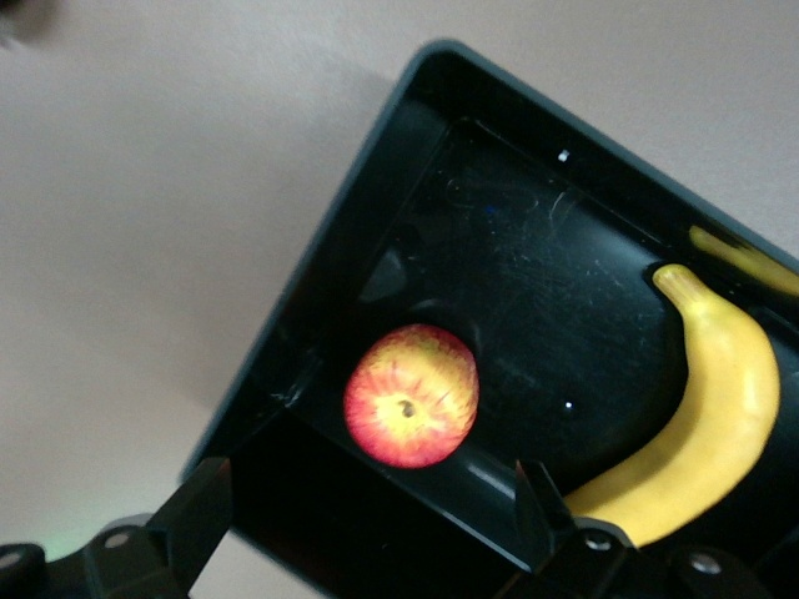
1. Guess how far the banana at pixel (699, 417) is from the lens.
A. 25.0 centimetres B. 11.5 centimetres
A
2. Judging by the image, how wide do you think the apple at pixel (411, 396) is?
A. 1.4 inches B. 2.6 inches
B
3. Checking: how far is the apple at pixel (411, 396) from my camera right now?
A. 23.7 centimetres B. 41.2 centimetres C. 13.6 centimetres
A
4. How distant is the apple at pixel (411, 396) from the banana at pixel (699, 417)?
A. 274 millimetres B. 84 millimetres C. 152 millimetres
C
